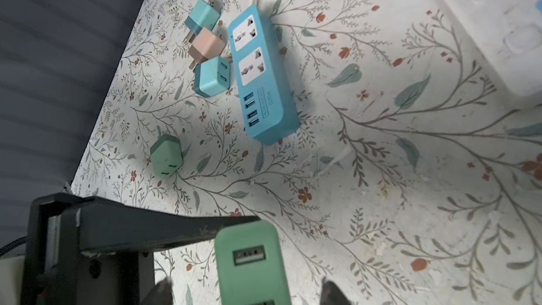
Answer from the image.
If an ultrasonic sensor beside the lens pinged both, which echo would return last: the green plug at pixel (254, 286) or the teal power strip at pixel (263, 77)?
the teal power strip
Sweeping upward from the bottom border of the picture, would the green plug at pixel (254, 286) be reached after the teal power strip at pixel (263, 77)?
no
